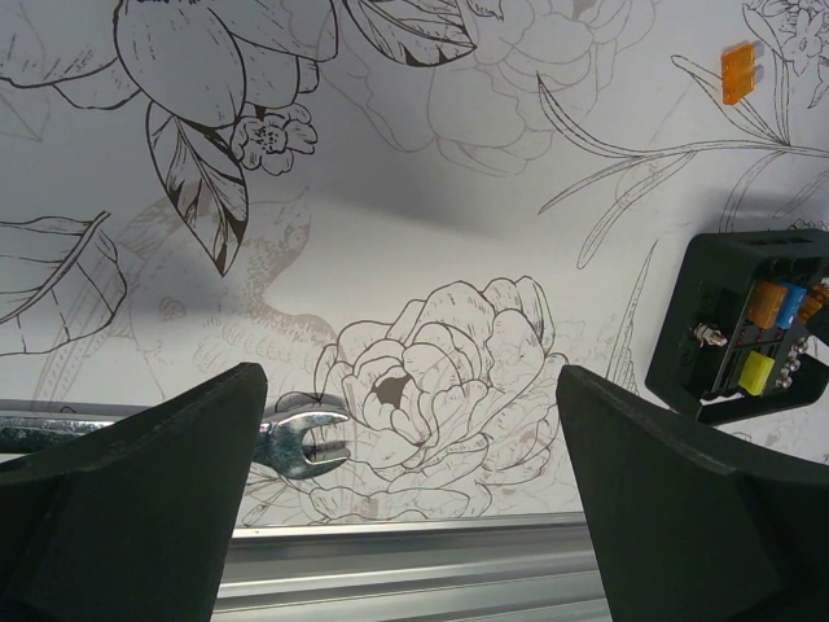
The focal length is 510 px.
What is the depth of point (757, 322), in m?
0.219
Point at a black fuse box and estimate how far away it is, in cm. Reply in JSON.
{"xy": [727, 266], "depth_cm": 21.0}
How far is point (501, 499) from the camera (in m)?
0.260
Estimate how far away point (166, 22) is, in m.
0.129
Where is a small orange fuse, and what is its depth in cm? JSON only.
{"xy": [738, 61], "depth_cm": 19.1}
